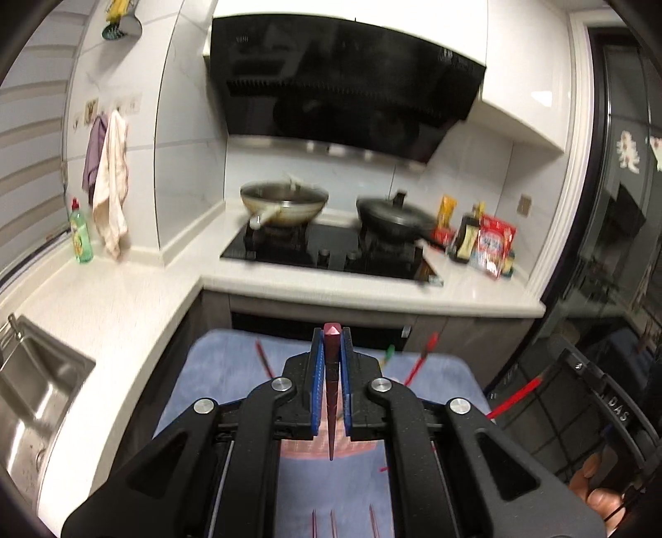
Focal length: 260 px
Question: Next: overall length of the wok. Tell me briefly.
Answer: It measures roughly 293 mm.

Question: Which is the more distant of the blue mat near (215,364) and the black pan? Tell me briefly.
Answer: The black pan is the farther one.

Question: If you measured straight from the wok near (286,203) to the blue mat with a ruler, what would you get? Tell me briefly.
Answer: The distance is about 519 mm.

